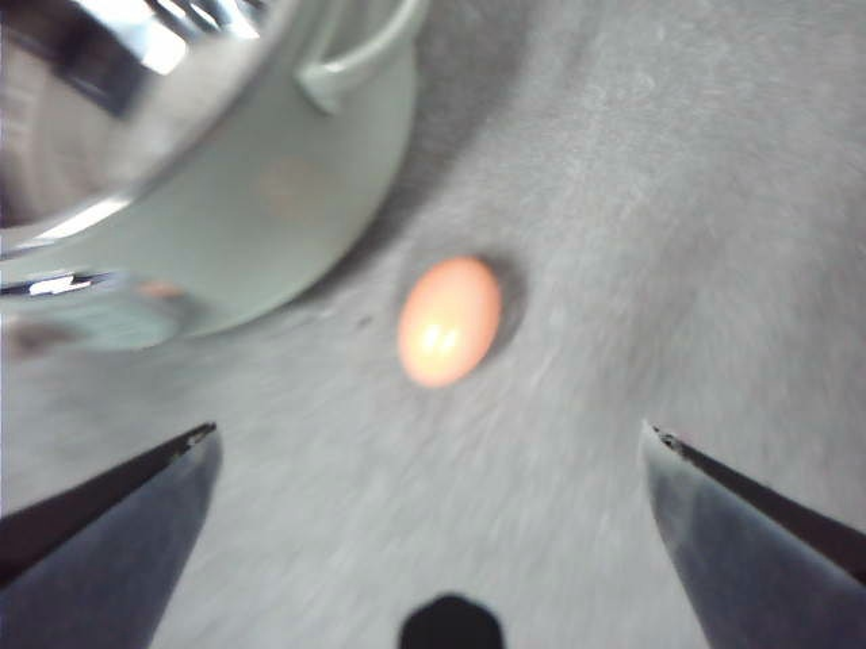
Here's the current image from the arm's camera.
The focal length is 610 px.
The gap from the gripper tips to the egg at (449, 321) is around 13.2 cm.
Relative to the gripper, the pot at (269, 204) is on the left.
Depth-wise, along the approach, the pot at (269, 204) lies in front of the fingers by 11.5 cm.
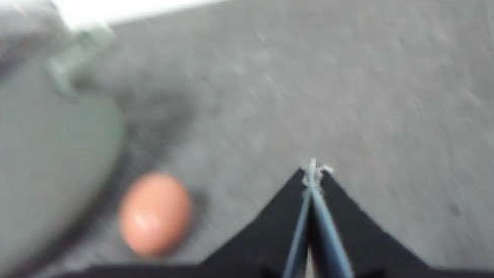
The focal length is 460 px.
The gap from the gripper tips to the pot at (37, 164) is around 25.6 cm.
Relative to the gripper, the egg at (155, 215) is on the left.
Depth-wise, along the approach, the egg at (155, 215) lies in front of the fingers by 14.1 cm.
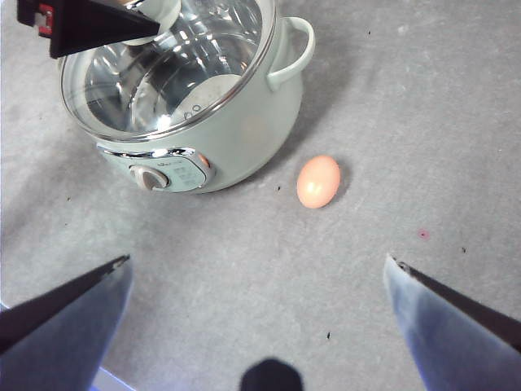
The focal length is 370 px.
The gap from the gripper tips to the pot at (236, 123) is around 22.6 cm.
